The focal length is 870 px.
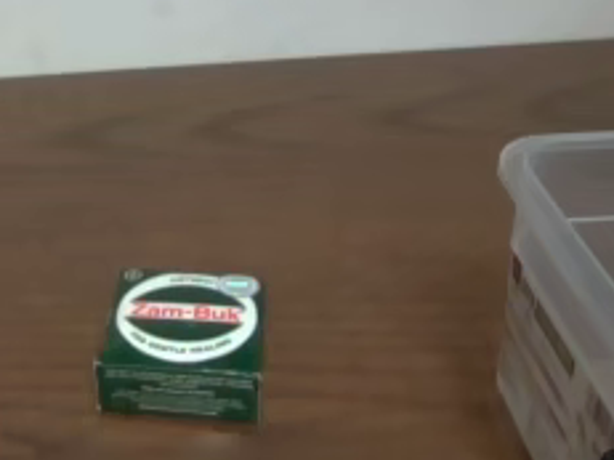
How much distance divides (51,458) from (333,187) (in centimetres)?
22.6

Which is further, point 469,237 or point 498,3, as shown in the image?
point 498,3

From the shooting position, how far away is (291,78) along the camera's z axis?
0.596 meters

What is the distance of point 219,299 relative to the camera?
34.7 centimetres

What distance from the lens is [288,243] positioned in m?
0.432

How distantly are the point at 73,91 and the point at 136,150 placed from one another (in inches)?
3.86

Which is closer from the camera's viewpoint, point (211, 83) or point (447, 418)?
point (447, 418)

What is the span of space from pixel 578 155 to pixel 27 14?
1.271ft

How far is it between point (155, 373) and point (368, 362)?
92 mm

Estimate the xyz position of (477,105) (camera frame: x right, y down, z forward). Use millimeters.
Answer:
(103, -79, 567)

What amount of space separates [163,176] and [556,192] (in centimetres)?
22.3

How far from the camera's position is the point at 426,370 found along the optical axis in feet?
1.190

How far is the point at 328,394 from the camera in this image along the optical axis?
347 millimetres

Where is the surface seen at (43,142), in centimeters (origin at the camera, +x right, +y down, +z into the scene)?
(-16.2, -5.3, 51.0)

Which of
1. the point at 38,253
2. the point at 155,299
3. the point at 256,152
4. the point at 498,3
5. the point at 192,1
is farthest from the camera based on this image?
the point at 498,3

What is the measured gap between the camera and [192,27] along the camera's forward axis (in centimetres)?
59.4

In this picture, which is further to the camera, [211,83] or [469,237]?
[211,83]

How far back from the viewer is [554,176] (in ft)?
1.102

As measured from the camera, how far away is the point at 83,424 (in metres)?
0.326

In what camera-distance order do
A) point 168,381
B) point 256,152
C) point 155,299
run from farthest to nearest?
point 256,152
point 155,299
point 168,381

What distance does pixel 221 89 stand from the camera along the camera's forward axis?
0.578 m

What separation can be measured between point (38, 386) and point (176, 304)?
66mm

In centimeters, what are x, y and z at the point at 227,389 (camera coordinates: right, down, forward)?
(-3.1, 5.9, 32.3)
